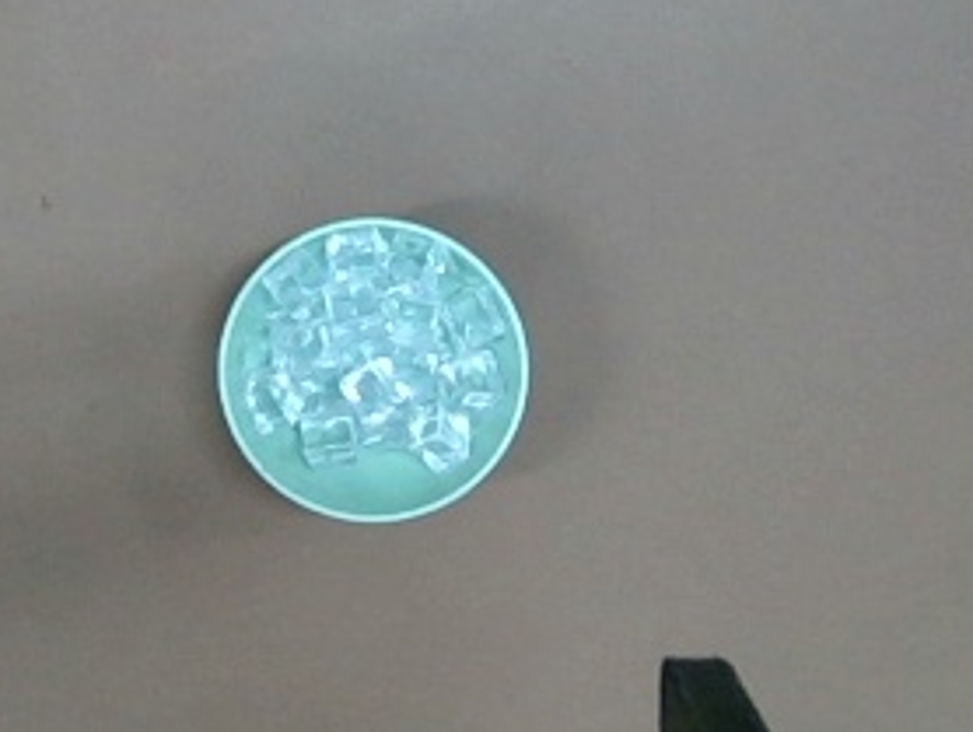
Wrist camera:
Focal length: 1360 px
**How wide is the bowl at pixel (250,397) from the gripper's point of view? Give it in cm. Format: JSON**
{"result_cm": 13.6}

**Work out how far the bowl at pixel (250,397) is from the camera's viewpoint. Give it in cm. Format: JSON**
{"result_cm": 60.0}

